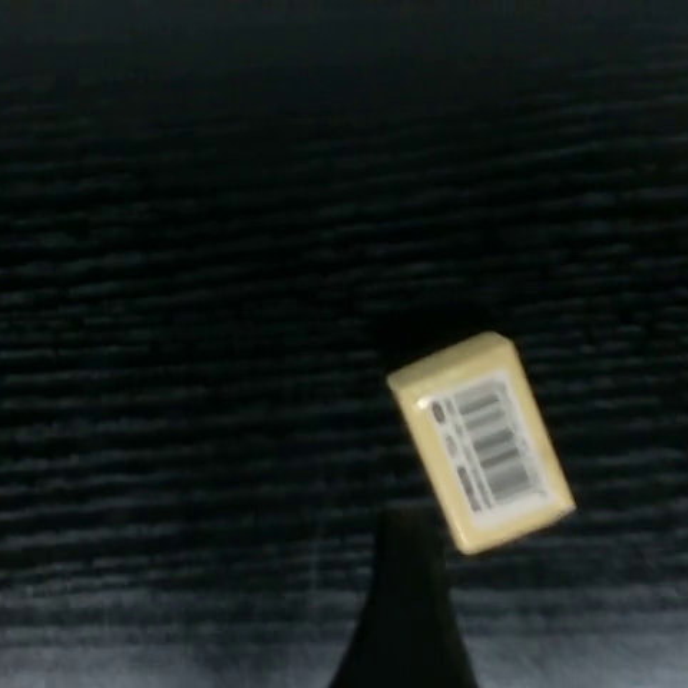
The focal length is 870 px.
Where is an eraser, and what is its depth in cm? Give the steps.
Location: (465, 397)
Edges: (445, 350), (523, 535)
Apparent size = sqrt((523 - 445)^2 + (535 - 350)^2) = 201 px
True size ≈ 3.7 cm
Distance = focal length * true size / apparent size = 870 * 3.7 / 201 = 16.0 cm
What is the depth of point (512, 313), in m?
0.172
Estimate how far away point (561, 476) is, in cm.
16.1
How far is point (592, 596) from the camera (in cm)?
17.8
